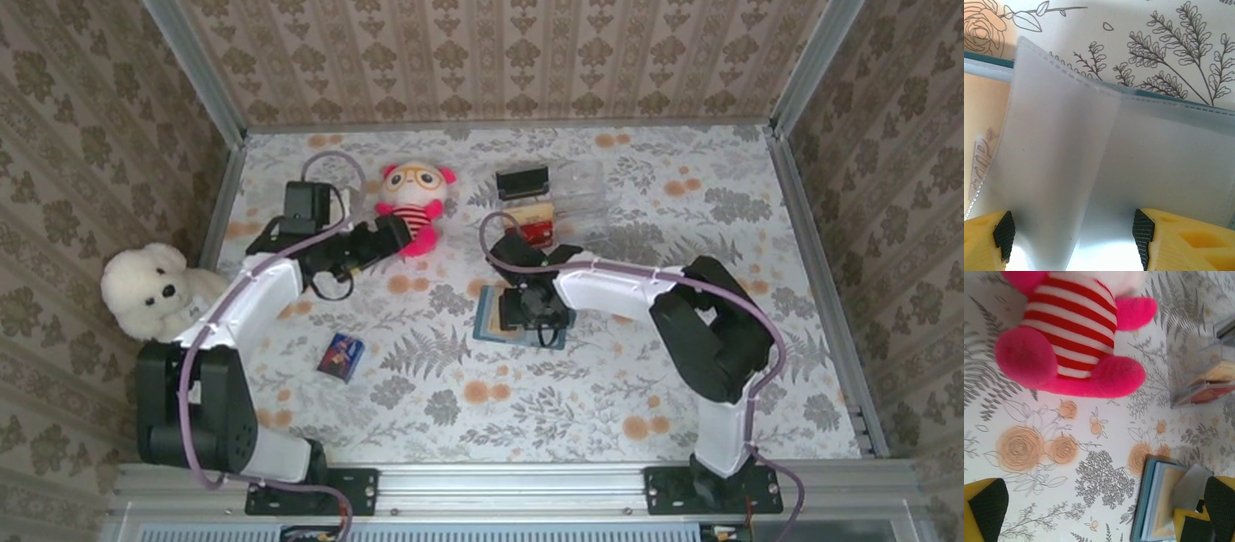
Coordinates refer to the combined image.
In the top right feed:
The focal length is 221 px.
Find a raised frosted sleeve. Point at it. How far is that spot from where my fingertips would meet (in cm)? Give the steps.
Where the fingertips would meet: pixel (1075, 219), depth ≈ 9.3 cm
Raised frosted sleeve: pixel (1060, 142), depth ≈ 9.1 cm
Forward = object depth − fingertip depth = 9.1 − 9.3 = -0.2 cm
Right of the fingertips ≈ -0.6 cm
Down from the fingertips ≈ -3.3 cm
Straight-line distance = √(forward² + right² + down²) = √((-0.2)² + (-0.6)² + (-3.3)²) = 3.4 cm
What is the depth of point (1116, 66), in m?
0.084
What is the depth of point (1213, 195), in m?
0.090
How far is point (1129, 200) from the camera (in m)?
0.094
